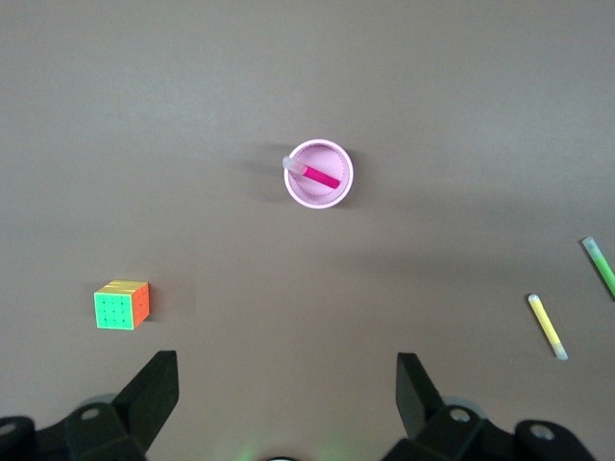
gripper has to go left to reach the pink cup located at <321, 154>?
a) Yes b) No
b)
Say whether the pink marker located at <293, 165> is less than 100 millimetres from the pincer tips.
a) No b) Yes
a)
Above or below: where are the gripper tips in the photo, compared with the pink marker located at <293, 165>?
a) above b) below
b)
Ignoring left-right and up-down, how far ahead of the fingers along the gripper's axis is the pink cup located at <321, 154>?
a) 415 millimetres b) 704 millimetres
a)
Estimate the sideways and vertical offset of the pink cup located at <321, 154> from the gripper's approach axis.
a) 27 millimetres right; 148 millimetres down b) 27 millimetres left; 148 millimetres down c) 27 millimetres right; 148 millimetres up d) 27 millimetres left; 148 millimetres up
c)
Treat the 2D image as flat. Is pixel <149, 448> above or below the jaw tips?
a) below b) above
a)
